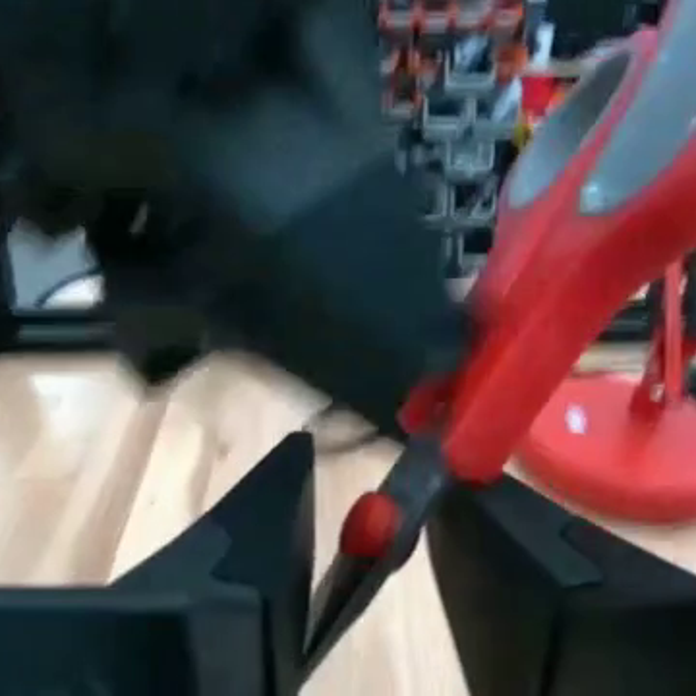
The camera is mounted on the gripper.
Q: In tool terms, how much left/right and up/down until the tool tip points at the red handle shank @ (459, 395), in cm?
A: 1.1 centimetres right and 1.9 centimetres up
